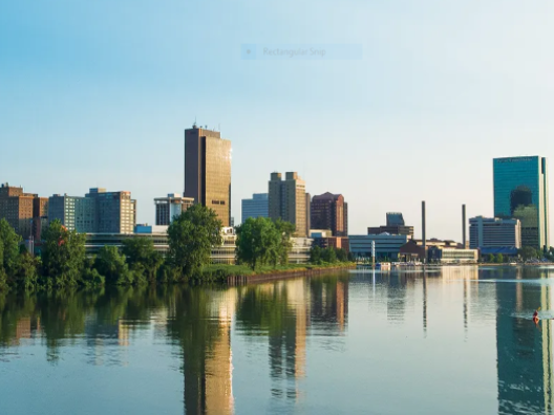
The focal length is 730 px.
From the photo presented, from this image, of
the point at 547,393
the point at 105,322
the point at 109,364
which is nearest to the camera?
the point at 547,393

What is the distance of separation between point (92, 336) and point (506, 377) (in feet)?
110

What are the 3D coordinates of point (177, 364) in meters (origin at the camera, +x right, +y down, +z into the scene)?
(-6.41, 10.15, 47.55)

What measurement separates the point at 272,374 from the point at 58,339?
2303 cm

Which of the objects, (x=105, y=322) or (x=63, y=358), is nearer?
(x=63, y=358)

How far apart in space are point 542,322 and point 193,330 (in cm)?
3455

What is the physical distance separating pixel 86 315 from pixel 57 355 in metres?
26.6

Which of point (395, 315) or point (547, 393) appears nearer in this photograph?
point (547, 393)

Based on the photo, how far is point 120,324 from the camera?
69571 millimetres

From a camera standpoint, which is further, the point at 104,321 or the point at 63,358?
the point at 104,321

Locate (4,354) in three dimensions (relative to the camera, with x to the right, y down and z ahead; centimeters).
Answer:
(-1901, 1029, 5161)

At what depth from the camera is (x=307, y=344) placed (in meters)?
56.7

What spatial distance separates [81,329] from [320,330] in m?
21.3

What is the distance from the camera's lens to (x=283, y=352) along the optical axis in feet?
172

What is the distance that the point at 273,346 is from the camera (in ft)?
182

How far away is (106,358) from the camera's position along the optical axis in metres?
49.8

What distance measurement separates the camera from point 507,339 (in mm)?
60519

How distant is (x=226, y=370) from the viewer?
45.4 m

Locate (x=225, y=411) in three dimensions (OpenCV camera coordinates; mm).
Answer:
(-2515, 9895, 35572)

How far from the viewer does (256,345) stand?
183 feet

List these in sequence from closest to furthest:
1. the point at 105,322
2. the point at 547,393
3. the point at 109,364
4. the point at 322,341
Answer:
the point at 547,393
the point at 109,364
the point at 322,341
the point at 105,322

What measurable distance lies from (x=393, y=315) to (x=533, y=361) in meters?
30.1

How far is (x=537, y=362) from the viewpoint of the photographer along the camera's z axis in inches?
1947
